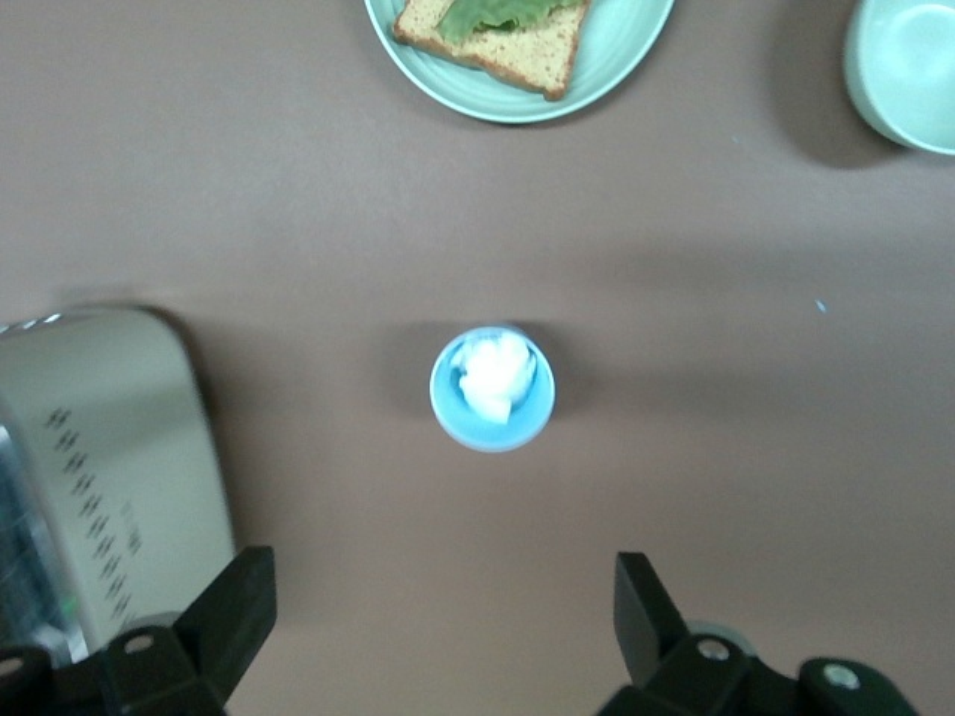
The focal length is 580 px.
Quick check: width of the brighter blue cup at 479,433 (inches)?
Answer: 3.2 in
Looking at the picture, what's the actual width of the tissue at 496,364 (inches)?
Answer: 2.2 in
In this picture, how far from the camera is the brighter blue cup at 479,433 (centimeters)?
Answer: 38.8 cm
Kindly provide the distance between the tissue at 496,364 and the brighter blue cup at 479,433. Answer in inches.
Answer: 1.9 in
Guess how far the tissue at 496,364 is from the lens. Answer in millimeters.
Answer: 396 mm
